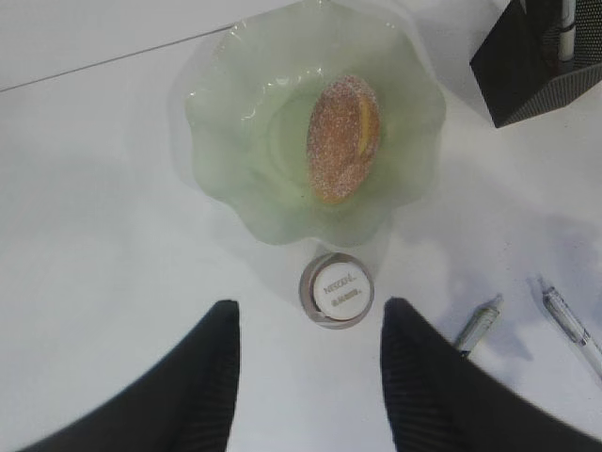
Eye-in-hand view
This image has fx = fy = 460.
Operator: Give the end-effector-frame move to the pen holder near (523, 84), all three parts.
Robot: Right by 173 mm, then up by 33 mm, then forward by 285 mm.
